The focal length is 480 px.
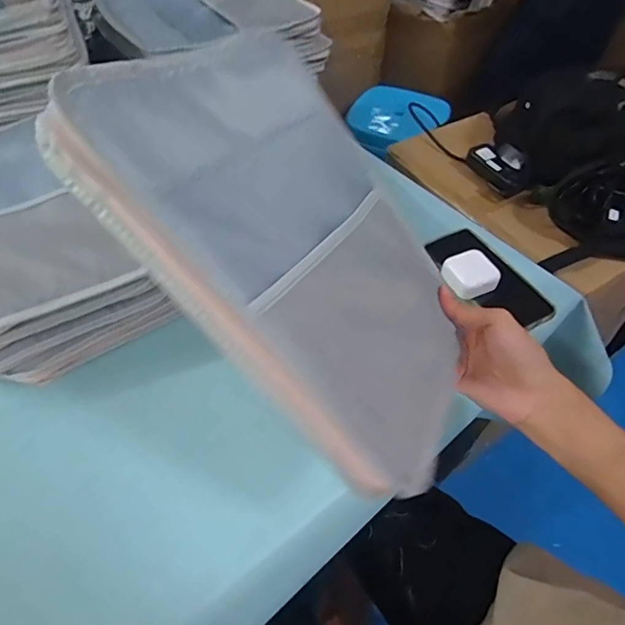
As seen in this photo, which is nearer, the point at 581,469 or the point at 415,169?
the point at 581,469

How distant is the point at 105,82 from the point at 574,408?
406 millimetres

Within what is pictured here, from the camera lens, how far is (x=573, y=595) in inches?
18.97

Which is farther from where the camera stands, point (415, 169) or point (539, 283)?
point (415, 169)

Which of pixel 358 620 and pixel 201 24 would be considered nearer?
pixel 201 24

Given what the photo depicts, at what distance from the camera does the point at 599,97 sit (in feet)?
2.54

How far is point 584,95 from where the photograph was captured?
771 millimetres

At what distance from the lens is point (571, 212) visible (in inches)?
27.31

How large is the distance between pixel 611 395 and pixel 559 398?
3.749 feet

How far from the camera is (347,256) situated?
0.37m

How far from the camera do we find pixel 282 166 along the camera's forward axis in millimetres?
345

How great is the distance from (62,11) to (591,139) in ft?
2.41

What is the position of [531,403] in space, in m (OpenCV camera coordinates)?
(0.180, 0.074, 0.393)

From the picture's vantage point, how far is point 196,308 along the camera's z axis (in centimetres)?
27.5

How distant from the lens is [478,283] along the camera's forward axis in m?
0.55

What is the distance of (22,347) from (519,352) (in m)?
0.47

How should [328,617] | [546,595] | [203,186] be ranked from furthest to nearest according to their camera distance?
1. [328,617]
2. [546,595]
3. [203,186]

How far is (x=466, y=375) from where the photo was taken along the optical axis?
43.4 cm

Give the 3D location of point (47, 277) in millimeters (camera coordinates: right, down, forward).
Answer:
(-260, -35, 469)

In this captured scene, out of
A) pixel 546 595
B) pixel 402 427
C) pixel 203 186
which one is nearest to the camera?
pixel 203 186

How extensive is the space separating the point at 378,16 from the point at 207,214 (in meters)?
1.41

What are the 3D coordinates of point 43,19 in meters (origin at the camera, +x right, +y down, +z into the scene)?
(-0.322, -0.351, 0.573)

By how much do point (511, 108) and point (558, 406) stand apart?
637 millimetres
